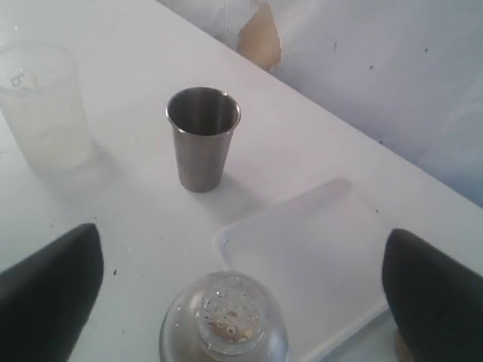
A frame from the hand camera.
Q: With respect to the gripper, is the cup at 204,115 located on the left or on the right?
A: left
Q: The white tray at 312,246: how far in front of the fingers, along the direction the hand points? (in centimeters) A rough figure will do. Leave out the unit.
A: 31
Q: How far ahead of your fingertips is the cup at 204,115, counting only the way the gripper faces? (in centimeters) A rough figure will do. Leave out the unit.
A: 37
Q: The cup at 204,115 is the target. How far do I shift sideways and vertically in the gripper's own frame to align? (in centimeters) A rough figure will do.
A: left by 4, down by 3
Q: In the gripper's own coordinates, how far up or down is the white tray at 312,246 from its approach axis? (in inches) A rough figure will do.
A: down by 8
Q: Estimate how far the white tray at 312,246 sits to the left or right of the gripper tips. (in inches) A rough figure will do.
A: right by 4
